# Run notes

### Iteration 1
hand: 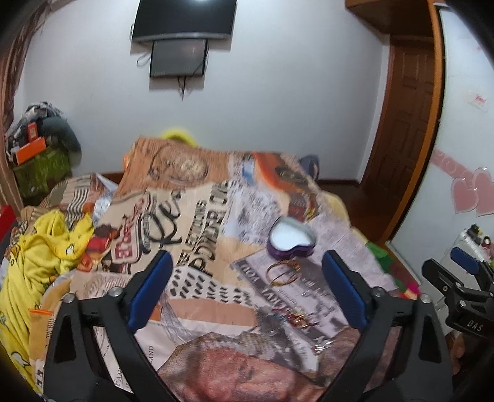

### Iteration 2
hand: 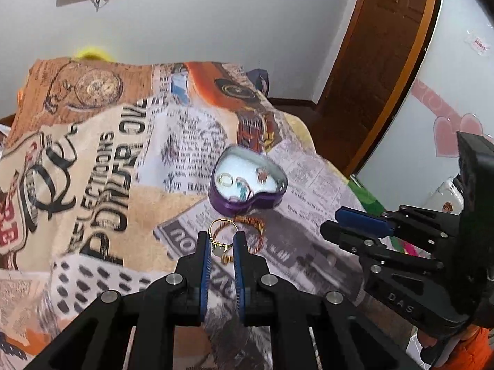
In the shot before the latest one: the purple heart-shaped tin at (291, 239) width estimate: 9.7 cm
